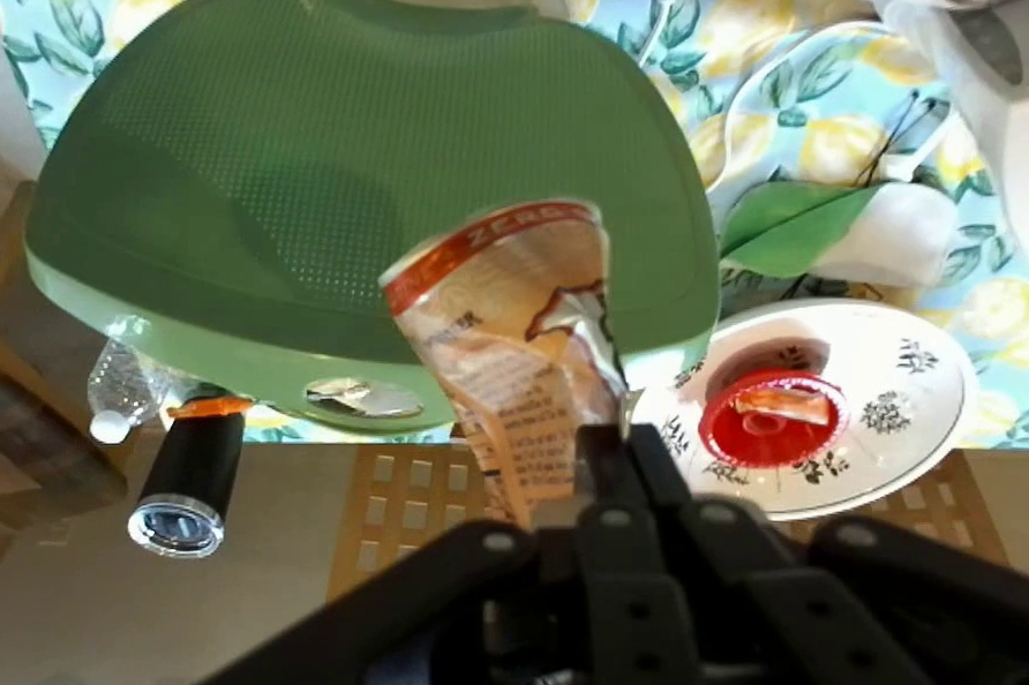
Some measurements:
[request] Need the black tumbler at (x=175, y=524)'s length. (in centimetres)
[reply] 14.9 cm
[request] would the black tumbler at (x=175, y=524) be more than 4 cm across
Return a boolean.
[reply] true
[request] The black tumbler at (x=175, y=524) is how far from the camera (centimetres)?
[reply] 85.7 cm
